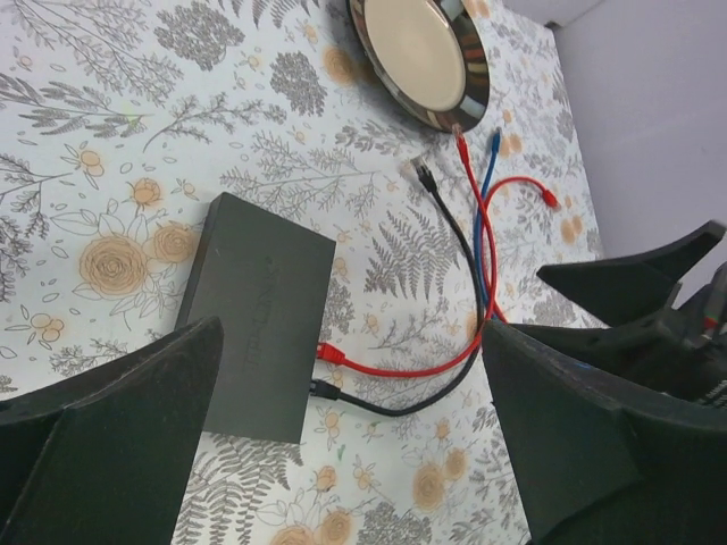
Q1. how far is the point at column 212, row 174 from the point at column 557, row 137 in real life
In mm, please.
A1. ~581mm

Q2. how far is the point at column 403, row 31 from the point at column 379, row 270 in real life
In mm, please.
A2. ~280mm

Q3. how far is the point at column 307, row 425 from the point at column 466, row 268 in real life
In mm, please.
A3. ~256mm

